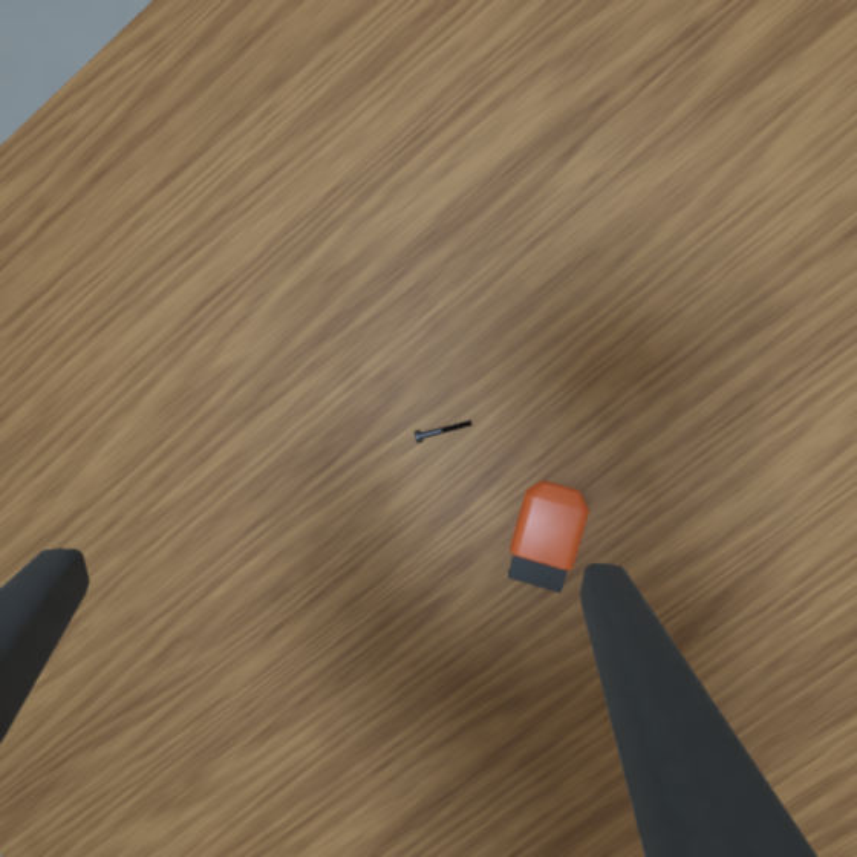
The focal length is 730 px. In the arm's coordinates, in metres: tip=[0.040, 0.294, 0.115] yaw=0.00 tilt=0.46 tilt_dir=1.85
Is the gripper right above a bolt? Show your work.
Bolt: at (439, 430)
Where the gripper would land: (459, 446)
Gap right in the picture ≈ -0.009 m
Gap up in the picture ≈ 0.007 m
Picture right, in the arm's axes = (cos(yaw), sin(yaw)) = (cos(0.00), sin(0.00)) = (1.000, 0.000)
Picture up, in the arm's axes = (-sin(yaw), cos(yaw)) = (0.000, 1.000)
Move = gap right × picture right + gap up × picture up = -0.009 × (1.000, 0.000) + 0.007 × (0.000, 1.000) = (-0.009, 0.007) m
Target = tip + move = (0.040, 0.294) + (-0.009, 0.007) = (0.031, 0.301) m
Length of the move = √((-0.009)² + 0.007²) = 0.011 m
Lined up (within 0.02 m)? 0.011 < 0.02, so yes
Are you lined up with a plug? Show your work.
Plug: at (547, 534)
Where the gripper would land: (459, 446)
Gap right in the picture ≈ 0.037 m
Gap up in the picture ≈ -0.032 m
Picture right, in the arm's axes = (cos(yaw), sin(yaw)) = (cos(0.00), sin(0.00)) = (1.000, 0.000)
Picture up, in the arm's axes = (-sin(yaw), cos(yaw)) = (0.000, 1.000)
Move = gap right × picture right + gap up × picture up = 0.037 × (1.000, 0.000) + (-0.032) × (0.000, 1.000) = (0.037, -0.032) m
Target = tip + move = (0.040, 0.294) + (0.037, -0.032) = (0.077, 0.262) m
Length of the move = √(0.037² + (-0.032)²) = 0.049 m
Lined up (within 0.02 m)? 0.049 ≥ 0.02, so no
